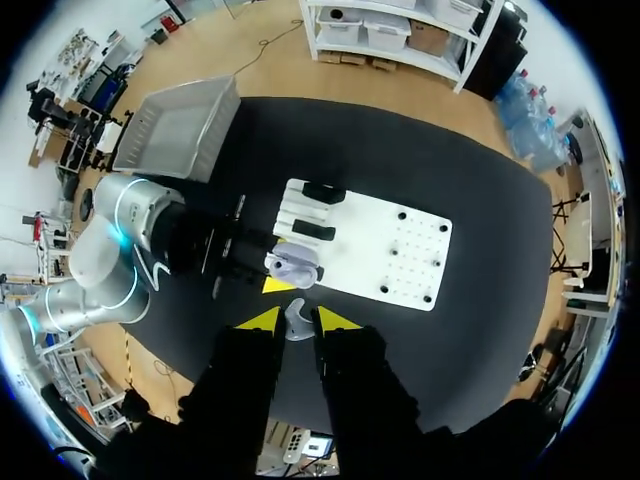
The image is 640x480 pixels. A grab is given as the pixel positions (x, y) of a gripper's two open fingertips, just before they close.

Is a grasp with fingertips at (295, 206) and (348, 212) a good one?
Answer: No

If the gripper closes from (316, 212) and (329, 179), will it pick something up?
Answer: Yes

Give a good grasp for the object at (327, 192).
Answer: [[319, 209], [328, 182]]

